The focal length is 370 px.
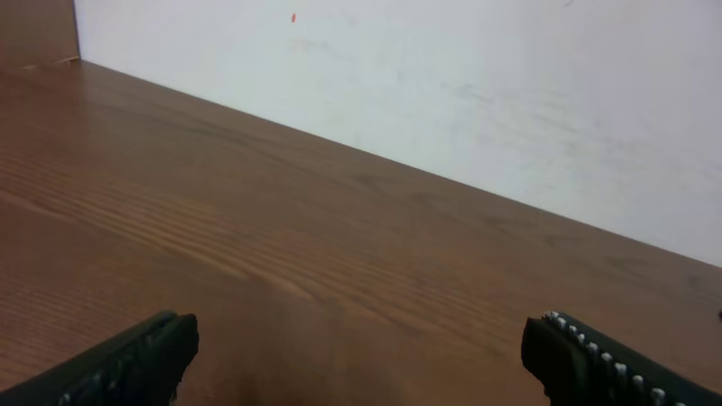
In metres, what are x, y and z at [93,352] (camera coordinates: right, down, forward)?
(-0.051, 0.028, 0.069)

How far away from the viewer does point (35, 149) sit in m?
0.383

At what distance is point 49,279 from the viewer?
0.875 ft

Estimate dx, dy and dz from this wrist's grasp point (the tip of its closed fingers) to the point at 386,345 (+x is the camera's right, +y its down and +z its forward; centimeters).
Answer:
(2.0, 8.4, 20.7)

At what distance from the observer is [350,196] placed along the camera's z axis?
1.587 ft

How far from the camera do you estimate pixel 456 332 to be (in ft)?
1.100

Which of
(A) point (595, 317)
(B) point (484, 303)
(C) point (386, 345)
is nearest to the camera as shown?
(C) point (386, 345)

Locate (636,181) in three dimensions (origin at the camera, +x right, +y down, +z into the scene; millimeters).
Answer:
(428, -36, 569)

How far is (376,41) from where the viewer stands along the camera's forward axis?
53.1cm

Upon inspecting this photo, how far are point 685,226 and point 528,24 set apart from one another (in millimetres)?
423

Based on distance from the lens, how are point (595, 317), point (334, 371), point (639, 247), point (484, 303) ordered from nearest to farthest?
1. point (334, 371)
2. point (484, 303)
3. point (595, 317)
4. point (639, 247)

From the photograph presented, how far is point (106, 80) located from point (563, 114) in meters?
0.706

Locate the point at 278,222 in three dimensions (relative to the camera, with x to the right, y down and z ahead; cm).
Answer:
(-9.3, 2.1, 39.7)

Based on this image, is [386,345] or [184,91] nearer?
[386,345]

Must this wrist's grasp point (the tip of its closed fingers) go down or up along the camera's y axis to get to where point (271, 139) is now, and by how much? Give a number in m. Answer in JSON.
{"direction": "up", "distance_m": 0.132}

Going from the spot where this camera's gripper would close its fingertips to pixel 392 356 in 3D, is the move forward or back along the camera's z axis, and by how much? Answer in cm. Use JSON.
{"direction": "forward", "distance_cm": 19.9}

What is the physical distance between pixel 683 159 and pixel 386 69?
0.465 metres

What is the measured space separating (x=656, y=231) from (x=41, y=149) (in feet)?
2.838

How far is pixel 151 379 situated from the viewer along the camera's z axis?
0.082 meters

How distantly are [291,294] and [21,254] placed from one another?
0.207m

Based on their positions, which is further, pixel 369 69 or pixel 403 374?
pixel 369 69

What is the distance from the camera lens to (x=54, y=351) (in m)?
0.228

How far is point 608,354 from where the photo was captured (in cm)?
7.1

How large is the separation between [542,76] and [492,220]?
218mm

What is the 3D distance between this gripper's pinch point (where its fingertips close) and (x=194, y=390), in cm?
19.3

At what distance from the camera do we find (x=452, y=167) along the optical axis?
601 millimetres

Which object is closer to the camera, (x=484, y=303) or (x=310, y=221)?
(x=484, y=303)
